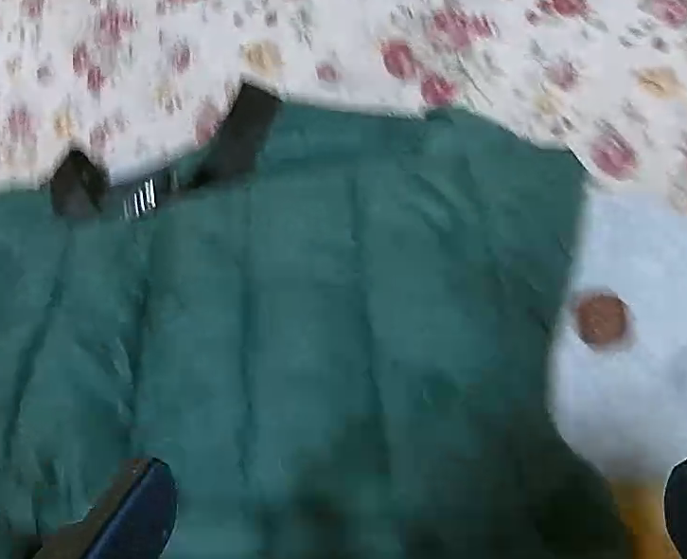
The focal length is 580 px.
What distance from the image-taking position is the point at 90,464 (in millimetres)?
193

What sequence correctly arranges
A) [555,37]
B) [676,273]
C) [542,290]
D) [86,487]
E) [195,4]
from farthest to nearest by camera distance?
[195,4], [555,37], [676,273], [542,290], [86,487]

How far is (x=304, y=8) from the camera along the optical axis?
1.190 ft

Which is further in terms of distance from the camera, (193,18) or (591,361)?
(193,18)

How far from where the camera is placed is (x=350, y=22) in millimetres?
357

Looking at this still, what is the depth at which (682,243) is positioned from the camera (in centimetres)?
28.7

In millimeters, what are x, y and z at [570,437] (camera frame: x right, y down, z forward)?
(98, 69, 235)

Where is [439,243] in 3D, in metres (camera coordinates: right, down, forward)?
(0.040, -0.015, 0.240)

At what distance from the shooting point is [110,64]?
15.89 inches

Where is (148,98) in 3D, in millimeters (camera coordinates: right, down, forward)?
(-145, -132, 397)

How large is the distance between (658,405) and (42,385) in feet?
0.87

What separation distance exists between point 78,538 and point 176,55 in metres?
0.38

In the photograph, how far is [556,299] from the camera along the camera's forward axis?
234 millimetres

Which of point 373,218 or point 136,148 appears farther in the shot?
point 136,148

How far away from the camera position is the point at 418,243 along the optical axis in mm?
242

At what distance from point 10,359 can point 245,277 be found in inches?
4.32

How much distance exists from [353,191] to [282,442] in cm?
12.3

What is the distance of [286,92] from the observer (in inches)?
14.66

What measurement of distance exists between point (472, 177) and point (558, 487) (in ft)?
0.49

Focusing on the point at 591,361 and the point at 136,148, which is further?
the point at 136,148

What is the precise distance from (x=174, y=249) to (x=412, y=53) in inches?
7.79

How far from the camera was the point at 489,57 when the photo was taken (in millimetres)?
341

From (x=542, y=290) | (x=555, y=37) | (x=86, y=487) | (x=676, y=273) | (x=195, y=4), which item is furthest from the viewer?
(x=195, y=4)
